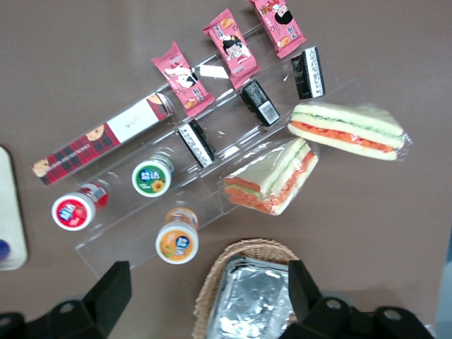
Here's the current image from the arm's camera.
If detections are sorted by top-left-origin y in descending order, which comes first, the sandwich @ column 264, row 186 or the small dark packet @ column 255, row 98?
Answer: The sandwich.
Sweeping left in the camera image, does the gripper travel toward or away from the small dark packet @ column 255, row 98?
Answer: Away from.
